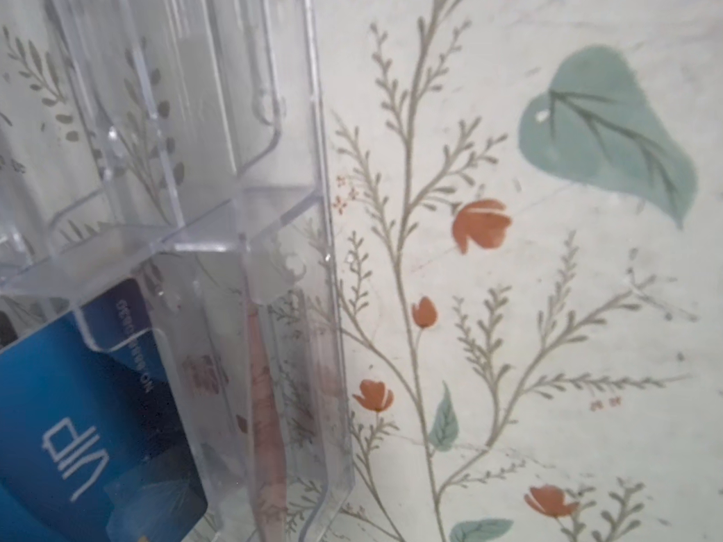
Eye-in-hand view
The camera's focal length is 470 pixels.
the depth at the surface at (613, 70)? 9.2 centimeters
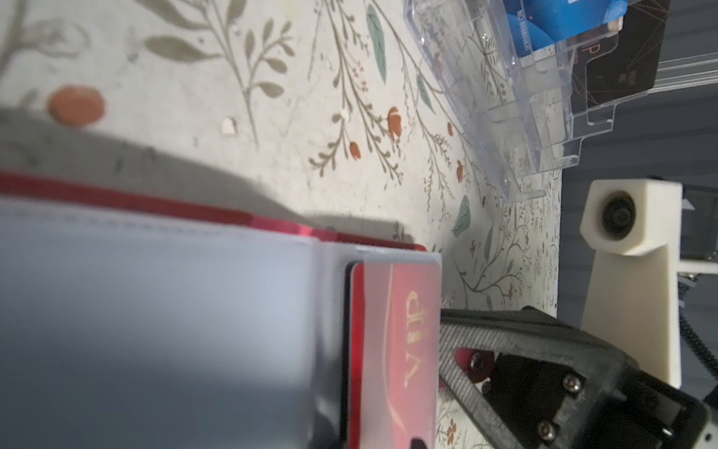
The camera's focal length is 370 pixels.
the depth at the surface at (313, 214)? 10.6 centimeters
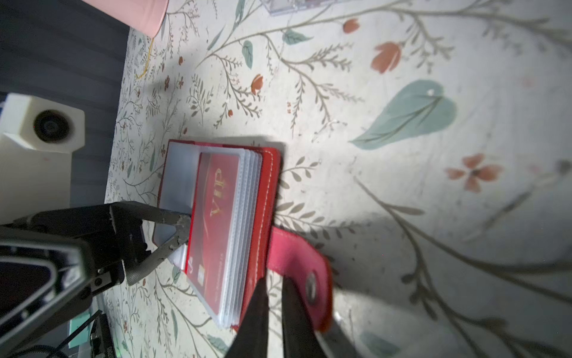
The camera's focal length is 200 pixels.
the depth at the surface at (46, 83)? 39.4 centimeters
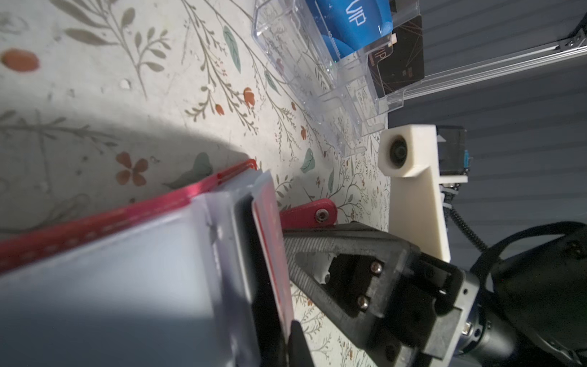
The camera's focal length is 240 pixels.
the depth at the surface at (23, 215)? 6.3 centimeters
